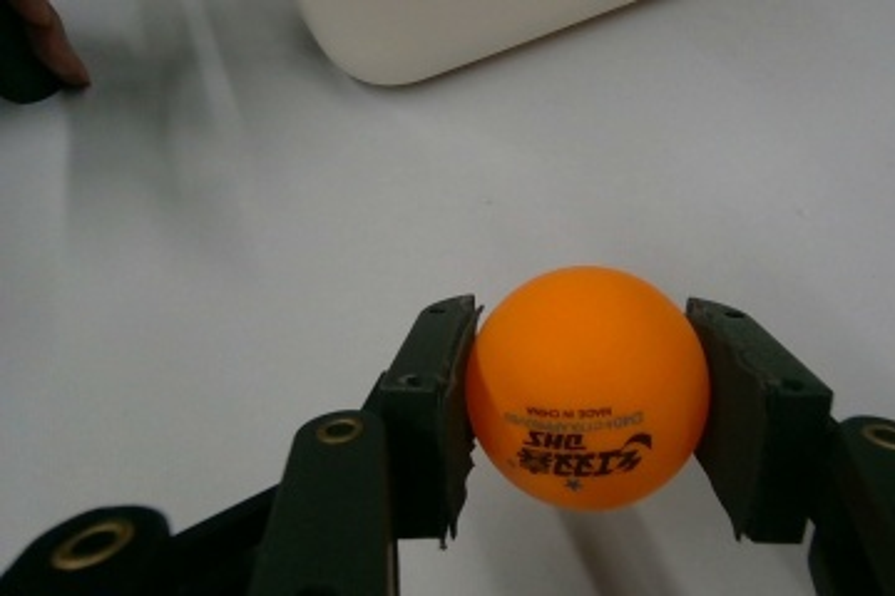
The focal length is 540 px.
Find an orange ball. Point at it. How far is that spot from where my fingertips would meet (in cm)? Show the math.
Where the fingertips would meet: at (568, 329), depth ≈ 11.2 cm
Orange ball: at (587, 378), depth ≈ 6.2 cm
Ahead = object depth − fingertip depth = 6.2 − 11.2 = -5.0 cm
Right of the fingertips ≈ -0.2 cm
Down from the fingertips ≈ 0.3 cm
Distance = √(ahead² + right² + down²) = √((-5.0)² + (-0.2)² + 0.3²) = 5.0 cm
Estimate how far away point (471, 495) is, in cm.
13.6
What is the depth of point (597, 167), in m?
0.20
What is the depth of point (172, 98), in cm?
24.0
